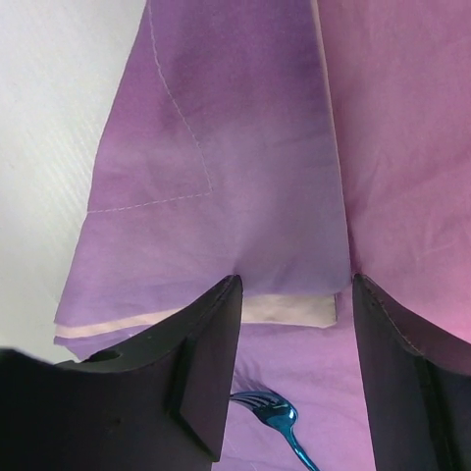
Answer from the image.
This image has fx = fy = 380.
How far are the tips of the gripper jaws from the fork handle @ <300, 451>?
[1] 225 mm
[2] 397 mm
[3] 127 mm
[3] 127 mm
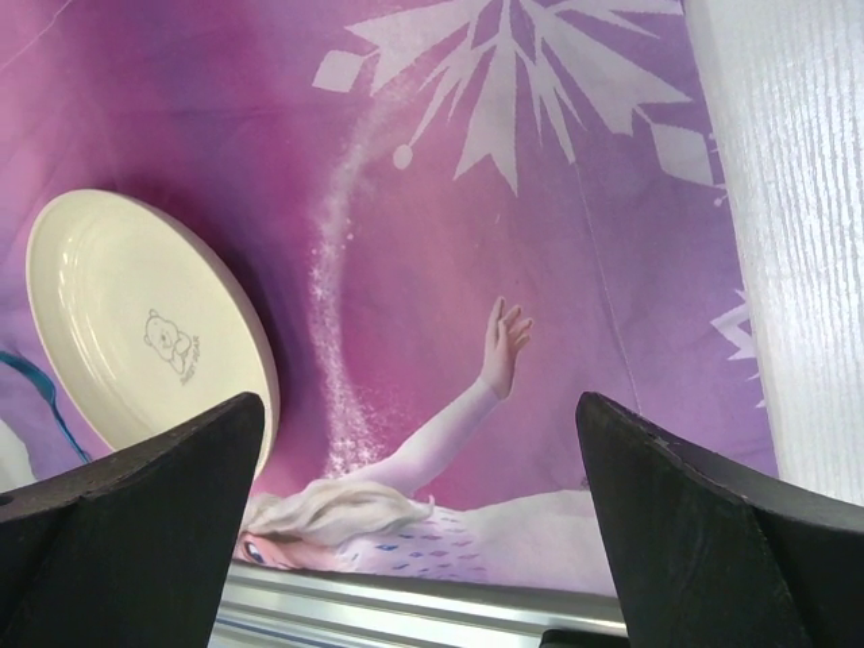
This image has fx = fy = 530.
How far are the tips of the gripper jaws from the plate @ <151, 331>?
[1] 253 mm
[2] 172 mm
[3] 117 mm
[1] 253 mm
